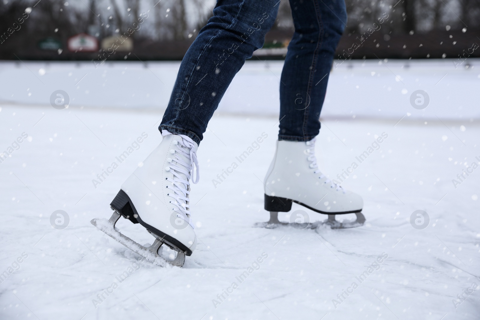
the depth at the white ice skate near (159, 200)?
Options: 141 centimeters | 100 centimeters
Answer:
100 centimeters
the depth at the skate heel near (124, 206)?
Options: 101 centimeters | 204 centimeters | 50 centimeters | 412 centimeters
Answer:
101 centimeters
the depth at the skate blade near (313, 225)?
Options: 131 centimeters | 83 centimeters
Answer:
131 centimeters
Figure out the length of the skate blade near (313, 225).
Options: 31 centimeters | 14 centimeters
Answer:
31 centimeters
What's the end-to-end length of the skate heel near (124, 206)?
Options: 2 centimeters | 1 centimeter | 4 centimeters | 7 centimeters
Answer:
7 centimeters
